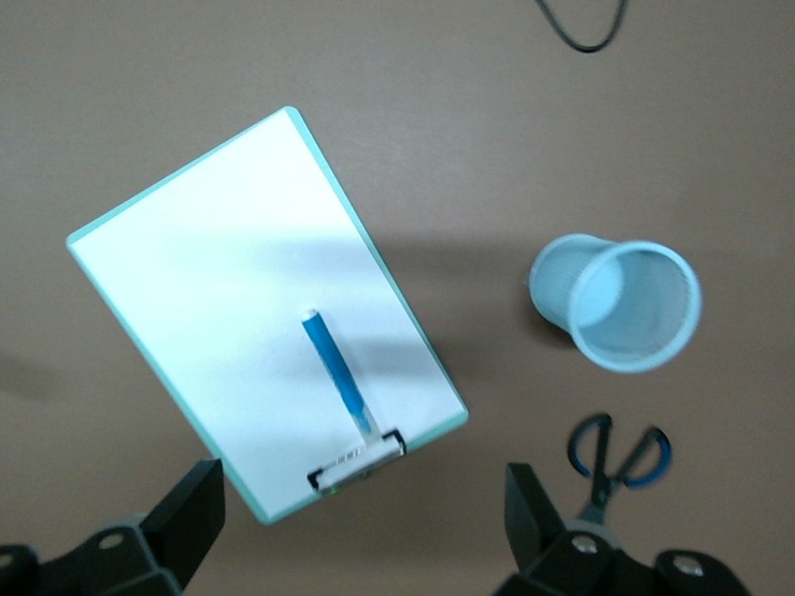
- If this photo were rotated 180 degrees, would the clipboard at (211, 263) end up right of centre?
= yes
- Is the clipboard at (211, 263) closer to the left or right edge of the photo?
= left
